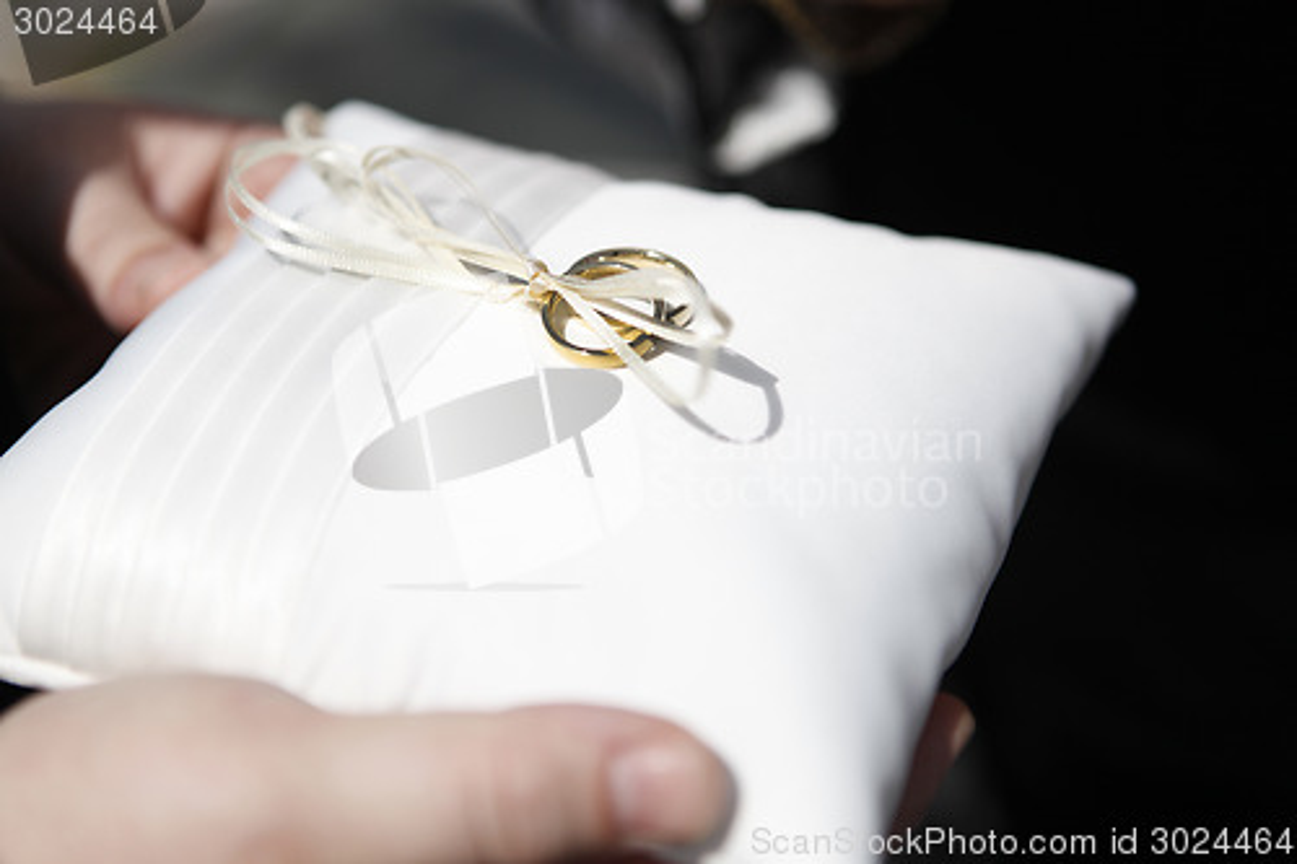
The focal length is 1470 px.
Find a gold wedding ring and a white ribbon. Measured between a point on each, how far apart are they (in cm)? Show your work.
Gold wedding ring: pixel (623, 330), depth ~ 20.8 cm
White ribbon: pixel (465, 252), depth ~ 21.5 cm
Difference in the image plane ~ 2.6 cm
Depth difference = 21.5 - 20.8 = 0.7 cm
Distance = sqrt(difference in the image plane**2 + depth difference**2) = sqrt(2.6**2 + 0.7**2) = 2.7 cm
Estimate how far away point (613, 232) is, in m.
0.23
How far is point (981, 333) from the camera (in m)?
0.22
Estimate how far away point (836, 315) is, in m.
0.21
